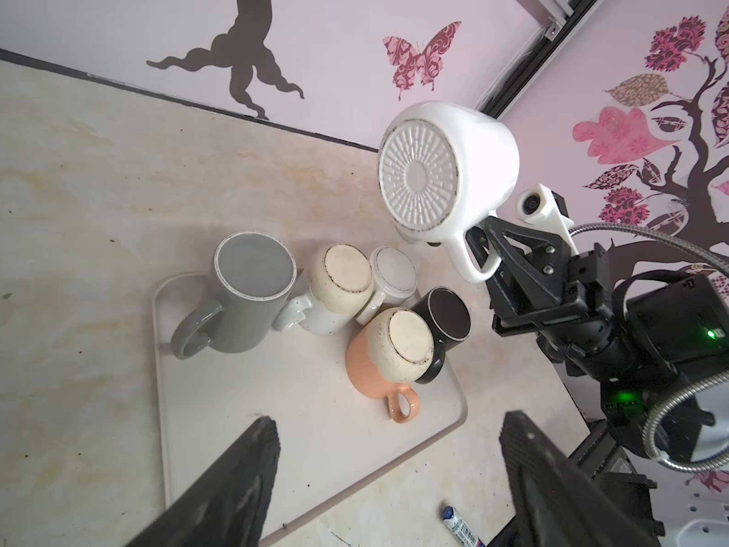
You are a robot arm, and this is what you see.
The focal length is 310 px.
If the photo were flipped upside down, which of the peach handle or the white mug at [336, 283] would end up nearer the top edge?

the peach handle

Which is nearer to bumping into the top border of the picture: the peach handle or the white mug?

the white mug

